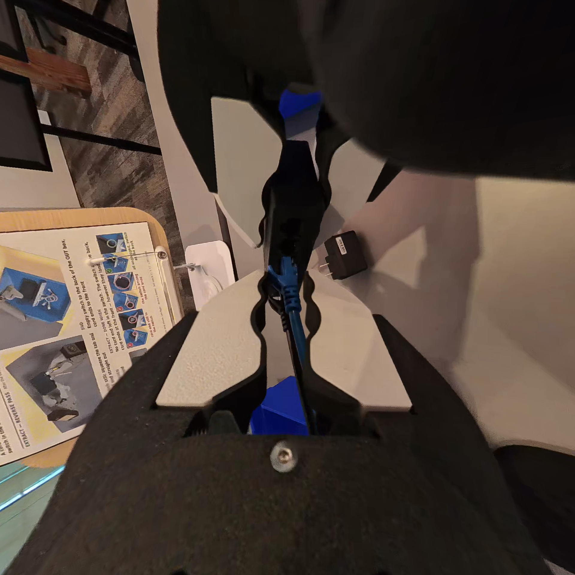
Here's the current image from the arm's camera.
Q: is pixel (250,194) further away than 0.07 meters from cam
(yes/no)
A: Yes.
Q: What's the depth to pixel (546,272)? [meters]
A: Measured from the camera, pixel (546,272) is 0.220 meters away.
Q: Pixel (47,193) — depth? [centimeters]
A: Along the camera's viewing axis, pixel (47,193) is 294.7 centimeters out.
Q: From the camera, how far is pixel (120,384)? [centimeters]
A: From the lens, pixel (120,384) is about 6.7 centimeters away.
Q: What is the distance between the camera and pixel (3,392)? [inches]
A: The z-distance from the camera to pixel (3,392) is 11.8 inches.
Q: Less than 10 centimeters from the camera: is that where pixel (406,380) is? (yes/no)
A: Yes.
